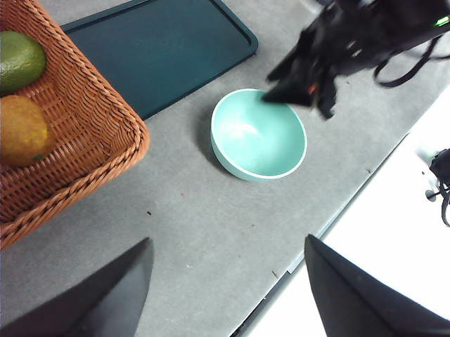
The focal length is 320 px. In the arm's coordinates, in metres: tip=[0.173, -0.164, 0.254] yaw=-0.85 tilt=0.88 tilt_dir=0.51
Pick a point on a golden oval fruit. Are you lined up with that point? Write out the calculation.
Golden oval fruit: at (20, 130)
Spot straight below the gripper: (175, 306)
Error right in the picture: about -0.159 m
Error up in the picture: about 0.139 m
Picture right, in the arm's axes = (cos(yaw), sin(yaw)) = (cos(-0.85), sin(-0.85)) = (0.660, -0.751)
Picture up, in the arm's axes = (-sin(yaw), cos(yaw)) = (0.751, 0.660)
Move = error right * picture right + error up * picture up = -0.159 * (0.660, -0.751) + 0.139 * (0.751, 0.660) = (-0.001, 0.211) m
Goal = tip + move = (0.173, -0.164) + (-0.001, 0.211) = (0.172, 0.047) m
Length of the move = sqrt((-0.001)^2 + 0.211^2) = 0.211 m
Lined up (within 0.02 m)? 0.211 >= 0.02, so no
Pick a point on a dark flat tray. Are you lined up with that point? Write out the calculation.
Dark flat tray: at (162, 49)
Spot straight below the gripper: (175, 306)
Error right in the picture: about -0.046 m
Error up in the picture: about 0.327 m
Picture right, in the arm's axes = (cos(yaw), sin(yaw)) = (cos(-0.85), sin(-0.85)) = (0.660, -0.751)
Picture up, in the arm's axes = (-sin(yaw), cos(yaw)) = (0.751, 0.660)
Move = error right * picture right + error up * picture up = -0.046 * (0.660, -0.751) + 0.327 * (0.751, 0.660) = (0.215, 0.250) m
Goal = tip + move = (0.173, -0.164) + (0.215, 0.250) = (0.388, 0.086) m
Length of the move = sqrt(0.215^2 + 0.250^2) = 0.330 m
Lined up (within 0.02 m)? 0.330 >= 0.02, so no
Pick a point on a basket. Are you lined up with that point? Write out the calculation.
Basket: at (84, 133)
Spot straight below the gripper: (175, 306)
Error right in the picture: about -0.118 m
Error up in the picture: about 0.175 m
Picture right, in the arm's axes = (cos(yaw), sin(yaw)) = (cos(-0.85), sin(-0.85)) = (0.660, -0.751)
Picture up, in the arm's axes = (-sin(yaw), cos(yaw)) = (0.751, 0.660)
Move = error right * picture right + error up * picture up = -0.118 * (0.660, -0.751) + 0.175 * (0.751, 0.660) = (0.054, 0.204) m
Goal = tip + move = (0.173, -0.164) + (0.054, 0.204) = (0.227, 0.040) m
Length of the move = sqrt(0.054^2 + 0.204^2) = 0.211 m
Lined up (within 0.02 m)? 0.211 >= 0.02, so no
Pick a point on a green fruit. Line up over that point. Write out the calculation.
Green fruit: at (19, 60)
Spot straight below the gripper: (175, 306)
Error right in the picture: about -0.180 m
Error up in the picture: about 0.217 m
Picture right, in the arm's axes = (cos(yaw), sin(yaw)) = (cos(-0.85), sin(-0.85)) = (0.660, -0.751)
Picture up, in the arm's axes = (-sin(yaw), cos(yaw)) = (0.751, 0.660)
Move = error right * picture right + error up * picture up = -0.180 * (0.660, -0.751) + 0.217 * (0.751, 0.660) = (0.044, 0.278) m
Goal = tip + move = (0.173, -0.164) + (0.044, 0.278) = (0.217, 0.114) m
Length of the move = sqrt(0.044^2 + 0.278^2) = 0.281 m
Lined up before the move (within 0.02 m)? 0.281 >= 0.02, so no
